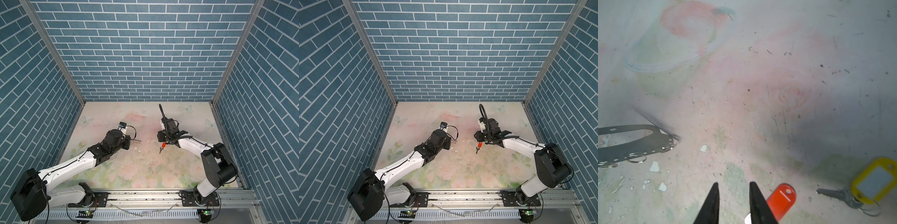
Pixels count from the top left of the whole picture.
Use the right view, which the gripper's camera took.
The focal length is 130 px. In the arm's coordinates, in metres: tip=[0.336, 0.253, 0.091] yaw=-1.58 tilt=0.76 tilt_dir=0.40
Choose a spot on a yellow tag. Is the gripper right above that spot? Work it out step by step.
Yellow tag: at (876, 181)
Spot straight below the gripper: (753, 170)
Error right in the image ≈ 0.123 m
Error up in the image ≈ -0.005 m
Image right, in the arm's axes = (cos(yaw), sin(yaw)) = (cos(-1.58), sin(-1.58)) = (-0.009, -1.000)
Image up, in the arm's axes = (-sin(yaw), cos(yaw)) = (1.000, -0.009)
Move = error right × image right + error up × image up = 0.123 × (-0.009, -1.000) + (-0.005) × (1.000, -0.009) = (-0.006, -0.123) m
Goal = tip + move = (0.336, 0.253) + (-0.006, -0.123) = (0.330, 0.130) m
Length of the move = √((-0.006)² + (-0.123)²) = 0.123 m
Lined up (within 0.02 m)? 0.123 ≥ 0.02, so no
